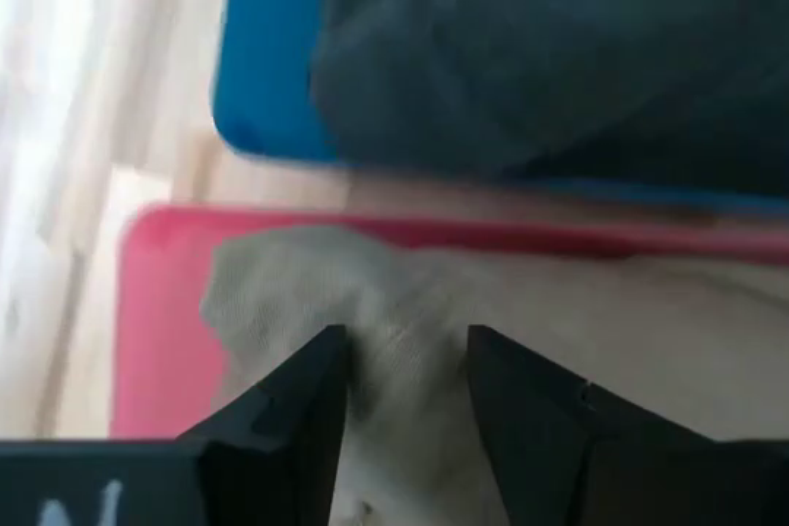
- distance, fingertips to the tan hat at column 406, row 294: 0.7 in.
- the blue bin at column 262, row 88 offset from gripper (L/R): Left: 1.9 in.
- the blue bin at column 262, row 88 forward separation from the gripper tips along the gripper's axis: 3.4 in.
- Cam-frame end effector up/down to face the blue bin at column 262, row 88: Up.
